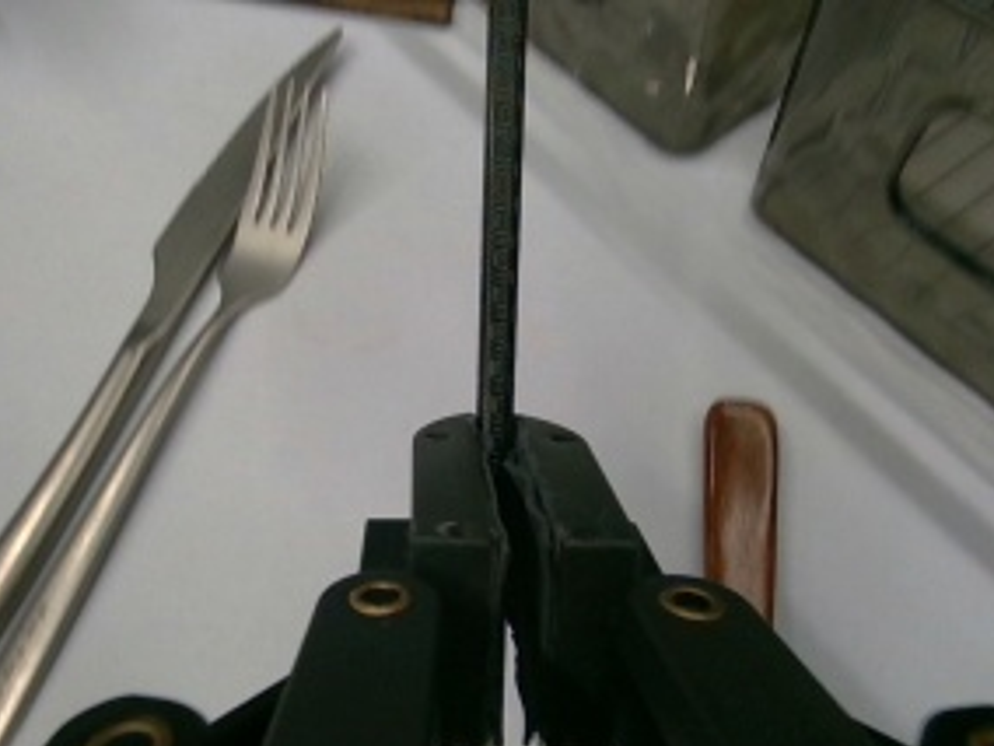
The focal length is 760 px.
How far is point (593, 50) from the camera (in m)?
0.212
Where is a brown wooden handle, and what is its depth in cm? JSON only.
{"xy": [740, 422], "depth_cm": 17.1}
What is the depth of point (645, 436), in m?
0.181
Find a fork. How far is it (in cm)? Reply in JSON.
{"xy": [274, 222], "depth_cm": 22.3}
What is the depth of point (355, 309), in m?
0.211
